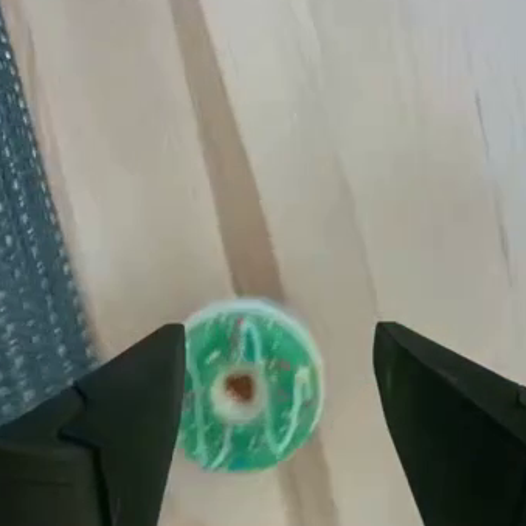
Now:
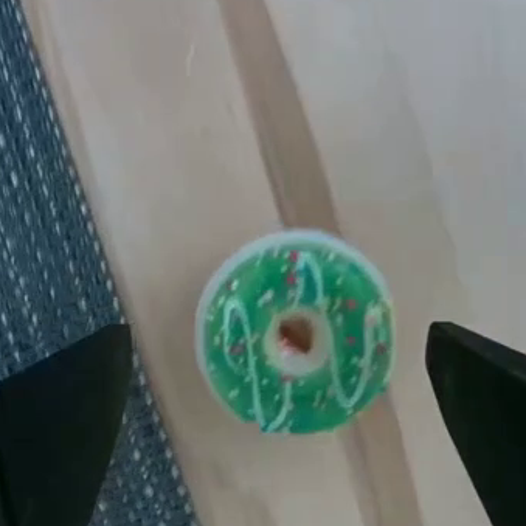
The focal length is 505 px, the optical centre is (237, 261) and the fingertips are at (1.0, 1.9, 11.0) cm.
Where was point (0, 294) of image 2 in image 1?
out of view
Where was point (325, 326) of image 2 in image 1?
[262, 382]
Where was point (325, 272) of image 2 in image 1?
[263, 337]
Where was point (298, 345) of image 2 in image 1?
[240, 395]
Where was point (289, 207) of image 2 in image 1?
[240, 274]
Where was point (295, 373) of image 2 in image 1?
[236, 419]
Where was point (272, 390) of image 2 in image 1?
[214, 434]
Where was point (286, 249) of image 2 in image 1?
[231, 316]
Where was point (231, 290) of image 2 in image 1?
[185, 348]
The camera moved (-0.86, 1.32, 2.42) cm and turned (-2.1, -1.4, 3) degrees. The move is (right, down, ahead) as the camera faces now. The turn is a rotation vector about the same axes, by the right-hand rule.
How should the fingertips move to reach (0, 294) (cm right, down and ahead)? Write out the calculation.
In image 1: out of view, so can't triangulate
Depth by eye ≈ 13.1 cm
Right of the camera = (x - centre x) × depth / focal length = (0 - 237) × 13.1 / 505 = -6.1 cm
Down from the camera = (y - centre y) × depth / focal length = (294 - 261) × 13.1 / 505 = 0.9 cm
From the fingertips = (right, down, depth) - fingertips = (-6.1, 0.9, 13.1) - (1.0, 1.9, 11.0) = (-7.1, -1.0, 2.1) cm
Would the fingertips close on that exact spot? no
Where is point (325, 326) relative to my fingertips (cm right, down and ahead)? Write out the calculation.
In image 1: (262, 382)
Lens distortion: small
Corrected for the turn = (262, 382) rotated by (2.1, 1.4, -3) degrees = (280, 361)
Disparity in x = 280 - 325 = -45 px
Pixels from centre = 280 - 237 = 43 px
Depth = (focal length × move right - pixels from centre × move ahead) / disparity = (505 × (-0.86) - 43 × 2.42) / (-45) = (-434.3 - 104.06) / (-45) = -538.36 / (-45) = 12.0 cm
Right of the camera = (x - centre x) × depth / focal length = (325 - 237) × 12.0 / 505 = 2.1 cm
Down from the camera = (y - centre y) × depth / focal length = (326 - 261) × 12.0 / 505 = 1.5 cm
From the fingertips = (right, down, depth) - fingertips = (2.1, 1.5, 12.0) - (1.0, 1.9, 11.0) = (1.1, -0.4, 1.0) cm
Would the fingertips close on that exact spot? maybe
